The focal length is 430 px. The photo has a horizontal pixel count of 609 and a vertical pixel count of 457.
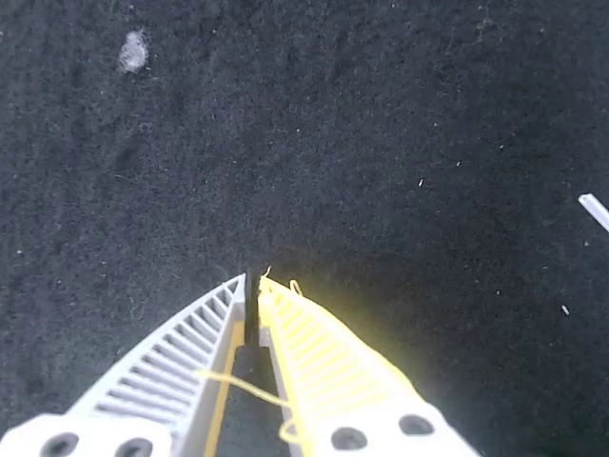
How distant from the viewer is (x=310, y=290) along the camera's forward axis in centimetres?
14.0

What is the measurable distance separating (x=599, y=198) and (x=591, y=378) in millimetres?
56

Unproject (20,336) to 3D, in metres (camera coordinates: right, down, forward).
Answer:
(-0.090, 0.038, 0.143)

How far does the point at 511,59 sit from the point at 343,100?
0.057m

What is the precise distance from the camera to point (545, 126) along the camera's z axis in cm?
14.1

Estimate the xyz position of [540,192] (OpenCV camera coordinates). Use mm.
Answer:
(80, -9, 139)

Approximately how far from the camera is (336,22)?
147mm

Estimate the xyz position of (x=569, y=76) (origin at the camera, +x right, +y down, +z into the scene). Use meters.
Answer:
(0.091, -0.048, 0.142)

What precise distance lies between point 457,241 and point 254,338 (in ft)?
0.236

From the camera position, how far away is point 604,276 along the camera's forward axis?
0.136 metres

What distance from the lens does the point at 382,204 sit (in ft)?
0.463

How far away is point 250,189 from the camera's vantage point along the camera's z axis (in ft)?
0.471

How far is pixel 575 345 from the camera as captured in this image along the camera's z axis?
0.443 ft

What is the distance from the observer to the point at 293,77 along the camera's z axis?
146mm

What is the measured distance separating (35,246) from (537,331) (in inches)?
6.49

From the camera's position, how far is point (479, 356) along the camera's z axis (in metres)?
0.136

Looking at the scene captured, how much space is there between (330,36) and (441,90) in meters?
0.041

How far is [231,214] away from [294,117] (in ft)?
0.127
